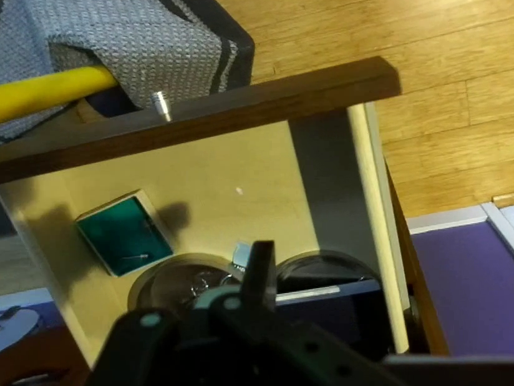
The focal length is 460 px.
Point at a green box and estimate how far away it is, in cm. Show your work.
Pixel: (126, 235)
Edge pixels: (109, 203), (138, 269)
Size in pixels = sqrt((138 - 109)^2 + (269 - 203)^2) = 72 px
Physical size: about 7.3 cm
Depth = focal length * physical size / size in pixels = 460 * 7.3 / 72 = 46.6 cm
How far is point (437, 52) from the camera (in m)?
1.303
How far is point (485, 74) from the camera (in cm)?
131.7
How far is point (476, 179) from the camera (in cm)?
144.2
